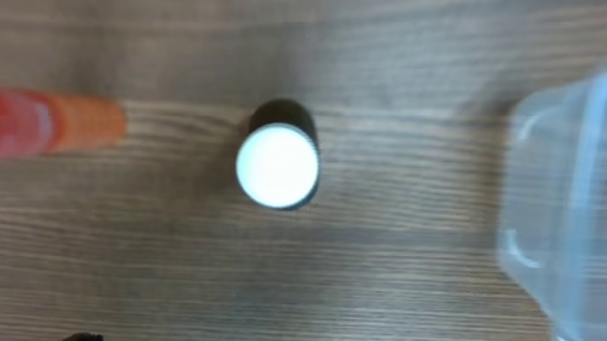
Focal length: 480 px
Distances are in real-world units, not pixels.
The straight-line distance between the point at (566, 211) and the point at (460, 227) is 6.8 centimeters.
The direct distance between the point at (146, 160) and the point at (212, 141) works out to 4.0 centimeters.
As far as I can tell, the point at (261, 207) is 28.2 centimeters from the camera.
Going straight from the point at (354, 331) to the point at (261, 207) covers 9.7 centimeters.
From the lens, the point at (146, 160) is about 28.0 centimeters away.
